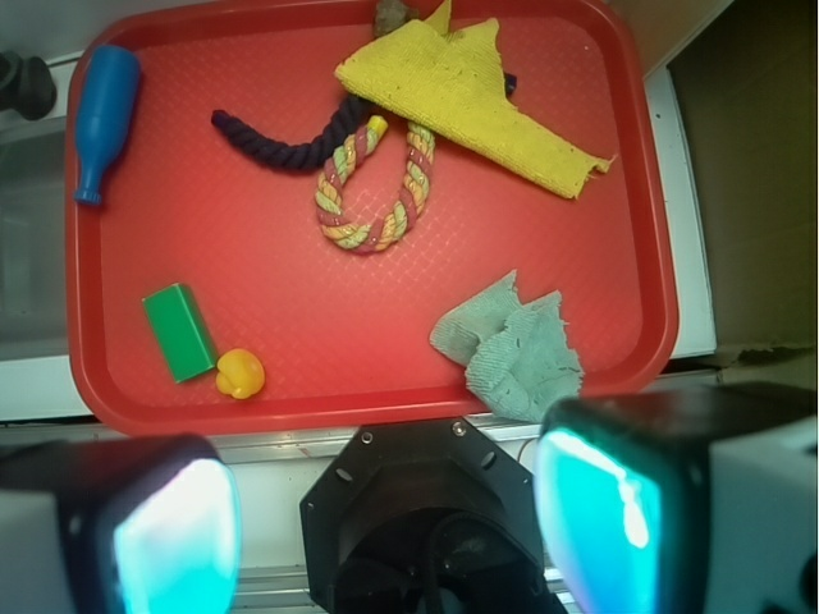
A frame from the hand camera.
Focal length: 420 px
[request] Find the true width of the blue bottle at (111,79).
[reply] ~1.3in.
